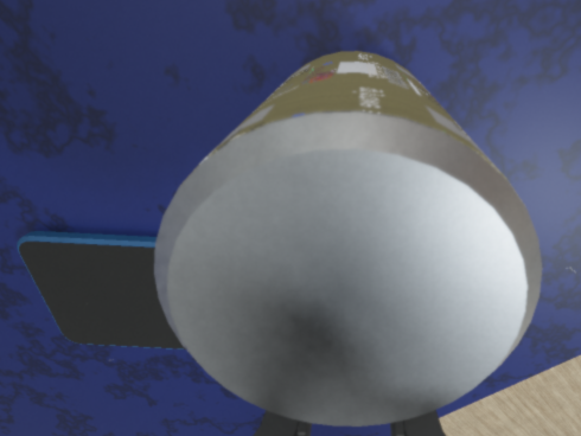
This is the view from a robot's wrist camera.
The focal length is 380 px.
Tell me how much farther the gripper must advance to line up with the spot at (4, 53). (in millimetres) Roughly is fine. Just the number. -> 92
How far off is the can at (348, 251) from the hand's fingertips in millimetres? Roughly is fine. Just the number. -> 63
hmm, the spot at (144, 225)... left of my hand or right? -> left
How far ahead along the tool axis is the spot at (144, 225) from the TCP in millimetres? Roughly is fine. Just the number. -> 90
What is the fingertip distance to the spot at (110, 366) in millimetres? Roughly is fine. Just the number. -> 207
